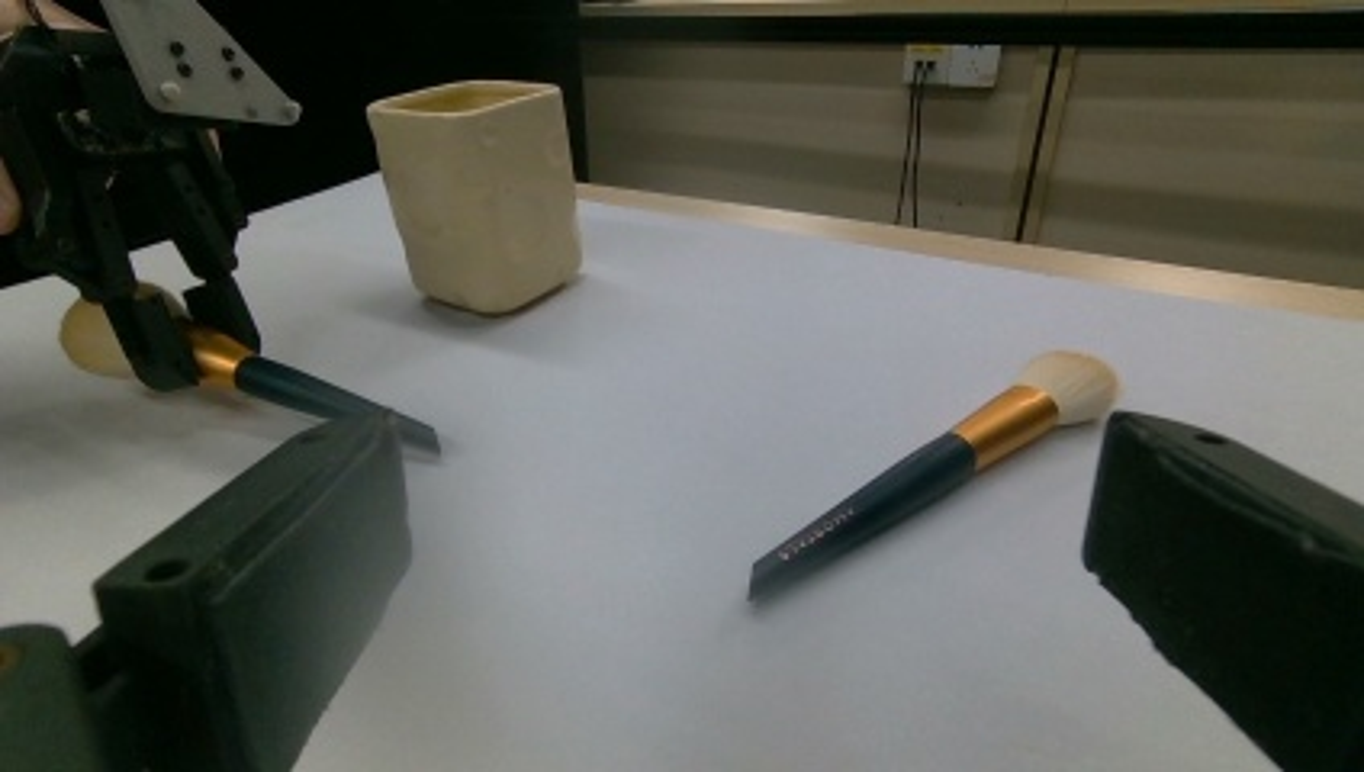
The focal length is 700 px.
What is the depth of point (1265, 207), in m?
1.19
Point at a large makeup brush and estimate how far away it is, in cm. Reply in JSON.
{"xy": [233, 368], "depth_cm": 29.9}
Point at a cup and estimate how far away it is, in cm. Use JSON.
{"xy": [471, 136], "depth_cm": 33.0}
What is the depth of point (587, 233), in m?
0.49
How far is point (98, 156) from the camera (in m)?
0.26
